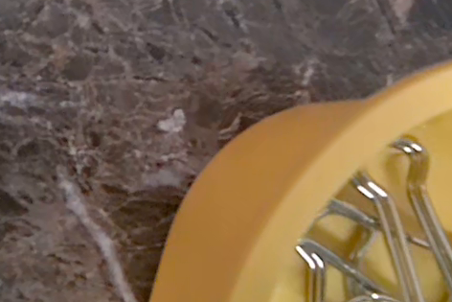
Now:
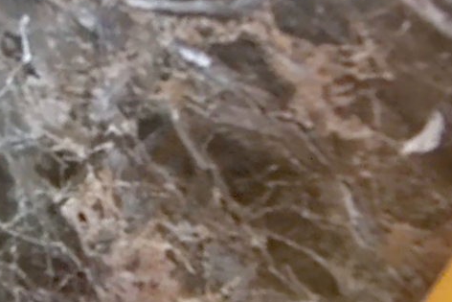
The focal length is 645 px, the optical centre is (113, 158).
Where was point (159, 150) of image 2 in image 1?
out of view
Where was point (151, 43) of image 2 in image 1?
out of view
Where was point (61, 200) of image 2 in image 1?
out of view
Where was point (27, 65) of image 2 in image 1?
out of view
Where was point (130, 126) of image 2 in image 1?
out of view
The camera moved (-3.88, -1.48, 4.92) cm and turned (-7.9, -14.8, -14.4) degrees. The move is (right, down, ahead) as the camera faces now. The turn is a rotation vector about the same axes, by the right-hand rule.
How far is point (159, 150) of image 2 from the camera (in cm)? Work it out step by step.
Same point in image 1: out of view, so can't triangulate
Depth ≈ 10.0 cm
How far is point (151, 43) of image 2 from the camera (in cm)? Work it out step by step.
Same point in image 1: out of view, so can't triangulate
Depth ≈ 9.6 cm
